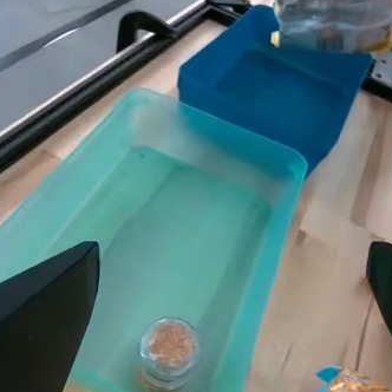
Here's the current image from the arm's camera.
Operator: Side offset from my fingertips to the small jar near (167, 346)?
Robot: 3.2 cm to the left.
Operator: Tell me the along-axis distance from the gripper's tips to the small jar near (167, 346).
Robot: 9.0 cm.
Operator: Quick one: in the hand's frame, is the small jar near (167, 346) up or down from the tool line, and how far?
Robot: 11.4 cm down.
